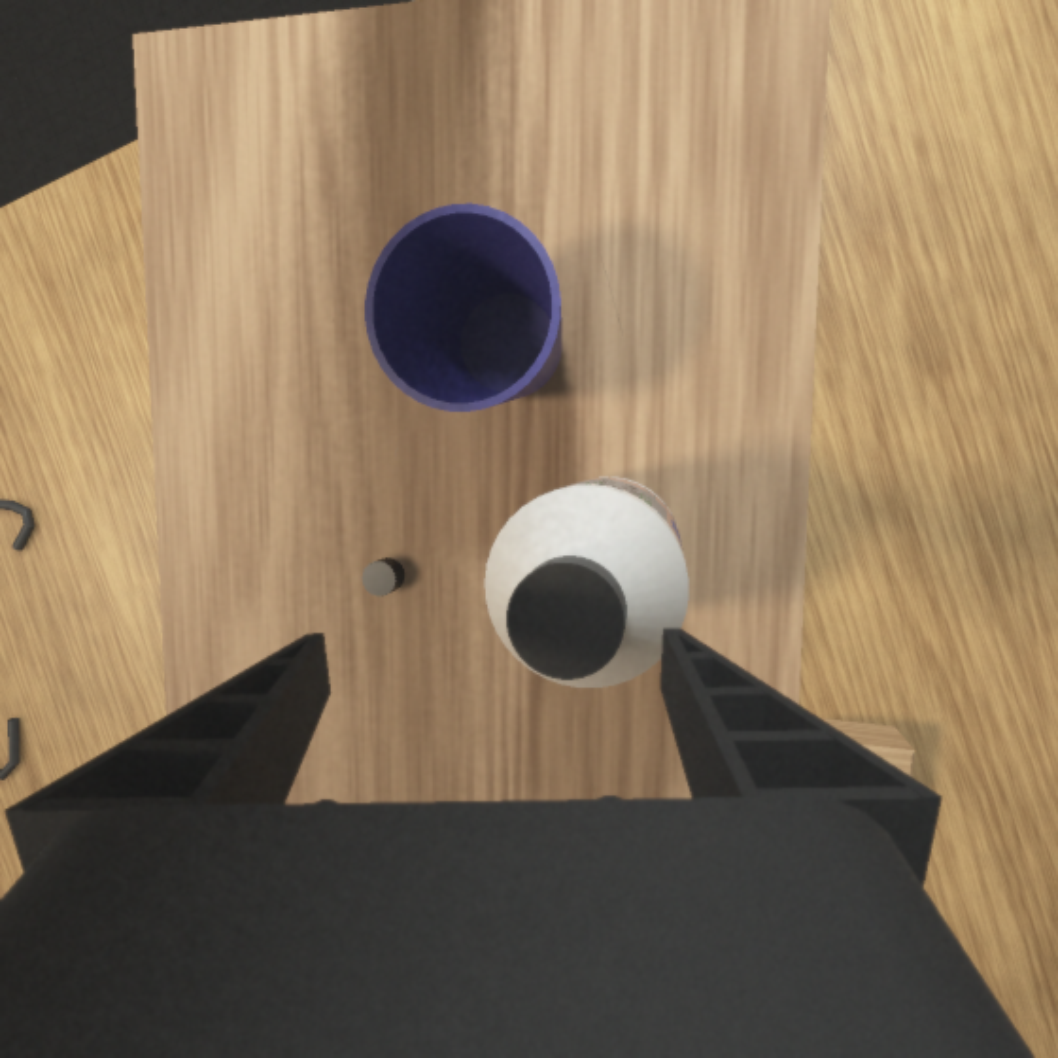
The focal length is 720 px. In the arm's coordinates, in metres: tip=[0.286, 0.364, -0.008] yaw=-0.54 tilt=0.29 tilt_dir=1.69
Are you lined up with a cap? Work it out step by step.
Cap: at (382, 577)
Going straight down, the gripper lands at: (524, 624)
Error right in the picture: about -0.094 m
Error up in the picture: about -0.012 m (measured parallel to the ground, though from here the point appears above the landing spot)
Picture right, in the arm's axes = (cos(yaw), sin(yaw)) = (cos(-0.54), sin(-0.54)) = (0.858, -0.514)
Picture up, in the arm's axes = (-sin(yaw), cos(yaw)) = (0.514, 0.858)
Move = error right * picture right + error up * picture up = -0.094 * (0.858, -0.514) + (-0.012) * (0.514, 0.858) = (-0.087, 0.038) m
New position = tip + move = (0.286, 0.364) + (-0.087, 0.038) = (0.199, 0.402) m
Distance to move = sqrt((-0.087)^2 + 0.038^2) = 0.095 m
Lined up (within 0.02 m)? 0.095 >= 0.02, so no
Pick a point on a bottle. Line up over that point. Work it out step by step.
Bottle: at (580, 594)
Going straight down, the gripper lands at: (524, 624)
Error right in the picture: about 0.015 m
Error up in the picture: about 0.008 m
Picture right, in the arm's axes = (cos(yaw), sin(yaw)) = (cos(-0.54), sin(-0.54)) = (0.858, -0.514)
Picture up, in the arm's axes = (-sin(yaw), cos(yaw)) = (0.514, 0.858)
Move = error right * picture right + error up * picture up = 0.015 * (0.858, -0.514) + 0.008 * (0.514, 0.858) = (0.017, -0.001) m
New position = tip + move = (0.286, 0.364) + (0.017, -0.001) = (0.303, 0.363) m
Distance to move = sqrt(0.017^2 + (-0.001)^2) = 0.017 m
Lined up before moving (within 0.02 m)? 0.017 < 0.02, so yes
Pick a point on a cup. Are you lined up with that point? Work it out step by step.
Cup: at (465, 308)
Going straight down, the gripper lands at: (524, 624)
Error right in the picture: about -0.051 m
Error up in the picture: about 0.108 m
Picture right, in the arm's axes = (cos(yaw), sin(yaw)) = (cos(-0.54), sin(-0.54)) = (0.858, -0.514)
Picture up, in the arm's axes = (-sin(yaw), cos(yaw)) = (0.514, 0.858)
Move = error right * picture right + error up * picture up = -0.051 * (0.858, -0.514) + 0.108 * (0.514, 0.858) = (0.012, 0.119) m
New position = tip + move = (0.286, 0.364) + (0.012, 0.119) = (0.298, 0.483) m
Distance to move = sqrt(0.012^2 + 0.119^2) = 0.120 m
Lined up (within 0.02 m)? 0.120 >= 0.02, so no
